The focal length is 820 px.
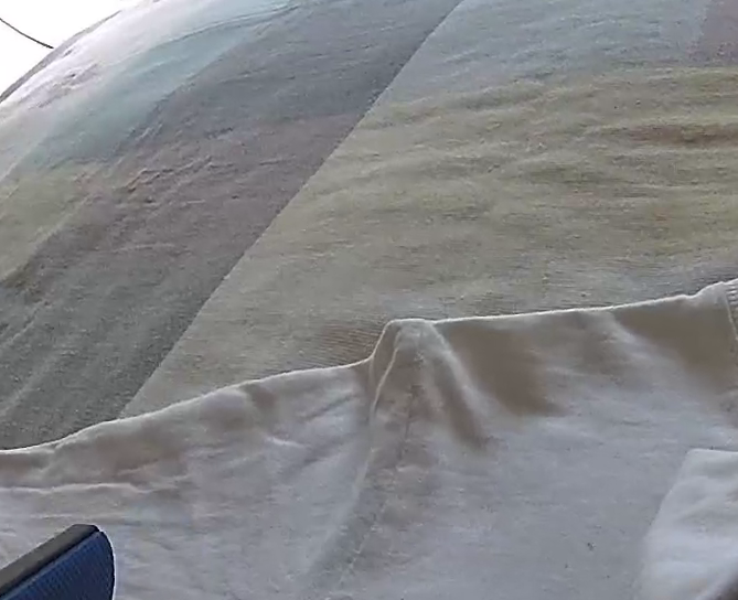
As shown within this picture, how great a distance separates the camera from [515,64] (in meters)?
0.407

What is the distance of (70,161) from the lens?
0.630 metres

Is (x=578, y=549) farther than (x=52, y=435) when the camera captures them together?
No

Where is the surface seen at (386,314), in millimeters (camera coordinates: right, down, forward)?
(6, 5, 291)

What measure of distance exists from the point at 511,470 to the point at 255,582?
7.8 centimetres

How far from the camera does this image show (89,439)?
0.298 m

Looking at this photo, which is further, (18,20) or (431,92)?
(18,20)

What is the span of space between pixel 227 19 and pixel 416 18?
30.3 centimetres

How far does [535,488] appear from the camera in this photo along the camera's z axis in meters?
0.208

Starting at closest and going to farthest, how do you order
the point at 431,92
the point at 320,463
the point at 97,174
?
the point at 320,463, the point at 431,92, the point at 97,174

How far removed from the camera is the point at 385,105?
434mm

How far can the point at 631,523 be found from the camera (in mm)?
187

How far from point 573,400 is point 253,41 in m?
0.526

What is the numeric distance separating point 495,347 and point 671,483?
0.236ft

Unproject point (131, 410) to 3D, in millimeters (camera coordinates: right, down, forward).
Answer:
(-93, 43, 312)

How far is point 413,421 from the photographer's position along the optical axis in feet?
0.775

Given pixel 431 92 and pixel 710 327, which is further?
pixel 431 92

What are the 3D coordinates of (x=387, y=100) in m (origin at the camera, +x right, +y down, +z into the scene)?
(0.010, -0.108, 0.439)

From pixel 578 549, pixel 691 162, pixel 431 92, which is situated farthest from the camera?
pixel 431 92

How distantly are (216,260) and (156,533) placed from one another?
0.157 metres

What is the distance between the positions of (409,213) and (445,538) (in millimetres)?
162

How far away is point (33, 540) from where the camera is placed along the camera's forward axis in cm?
26.9

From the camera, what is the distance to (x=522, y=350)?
241 millimetres
